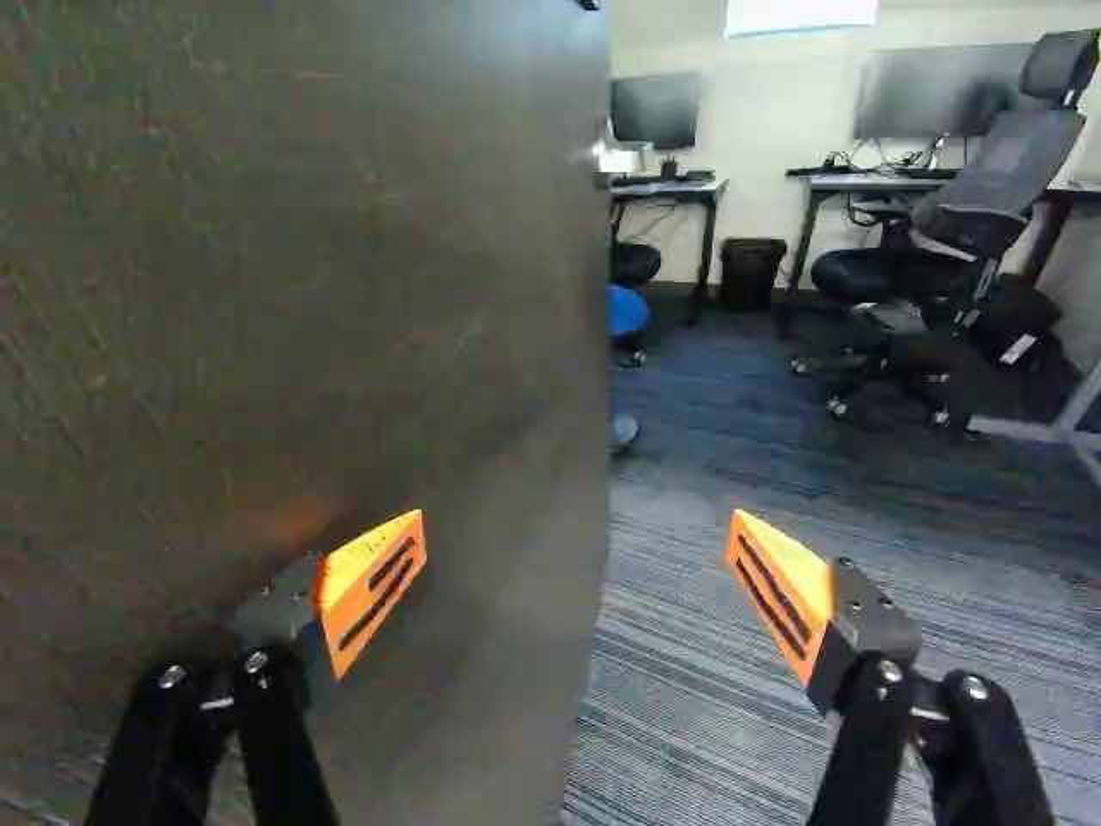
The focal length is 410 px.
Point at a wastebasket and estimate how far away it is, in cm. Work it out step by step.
Position in the image: (750, 258)
Edge pixels: (753, 240), (753, 310)
Size in the image = 310 − 240 = 70 px
Actual size ≈ 42.7 cm
Distance = focal length × actual size / size in the image = 410 × 42.7 / 70 = 250.1 cm
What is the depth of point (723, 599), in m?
1.090
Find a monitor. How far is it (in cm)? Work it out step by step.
Position in the image: (919, 93)
Edge pixels: (943, 48), (947, 132)
Size in the image = √((947 − 943)² + (132 − 48)²) = 84 px
Actual size ≈ 36.1 cm
Distance = focal length × actual size / size in the image = 410 × 36.1 / 84 = 176.2 cm
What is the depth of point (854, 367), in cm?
197.8
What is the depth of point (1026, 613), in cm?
99.2
